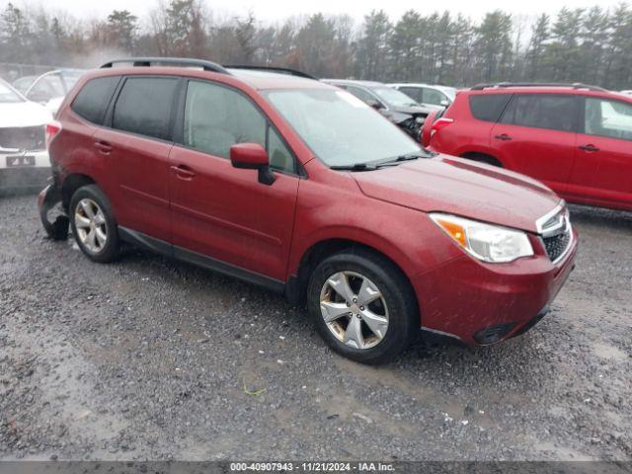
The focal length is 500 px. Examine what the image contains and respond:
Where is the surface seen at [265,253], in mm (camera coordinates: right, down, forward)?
(-346, 111, 3428)

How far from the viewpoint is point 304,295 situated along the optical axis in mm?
3520

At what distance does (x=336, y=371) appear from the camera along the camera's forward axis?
3.10 meters

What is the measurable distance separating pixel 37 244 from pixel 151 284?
1.78 m

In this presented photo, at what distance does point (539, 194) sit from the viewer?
135 inches

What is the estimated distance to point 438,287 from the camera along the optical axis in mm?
2783

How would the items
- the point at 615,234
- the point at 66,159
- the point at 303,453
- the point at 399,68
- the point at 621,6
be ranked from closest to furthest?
the point at 303,453 < the point at 66,159 < the point at 615,234 < the point at 621,6 < the point at 399,68

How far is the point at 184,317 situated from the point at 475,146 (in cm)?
476

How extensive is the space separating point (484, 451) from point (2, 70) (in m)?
28.3

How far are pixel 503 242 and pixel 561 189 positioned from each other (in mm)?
4201

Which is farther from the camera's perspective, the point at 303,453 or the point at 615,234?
the point at 615,234

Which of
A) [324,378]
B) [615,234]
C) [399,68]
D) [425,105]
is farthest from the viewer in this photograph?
[399,68]

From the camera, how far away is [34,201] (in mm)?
6918

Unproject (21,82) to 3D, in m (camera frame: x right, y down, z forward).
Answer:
(-8.38, -4.39, 14.33)

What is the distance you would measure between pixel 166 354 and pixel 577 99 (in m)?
5.86

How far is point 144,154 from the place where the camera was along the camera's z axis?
3934 mm

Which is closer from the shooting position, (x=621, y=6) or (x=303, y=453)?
(x=303, y=453)

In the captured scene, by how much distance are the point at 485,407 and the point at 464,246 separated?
3.02ft

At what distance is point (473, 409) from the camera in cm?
280

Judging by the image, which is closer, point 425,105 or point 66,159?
point 66,159

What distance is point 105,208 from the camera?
4352mm

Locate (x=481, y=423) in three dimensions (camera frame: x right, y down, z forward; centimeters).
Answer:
(88, 99, 269)

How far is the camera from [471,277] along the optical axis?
107 inches
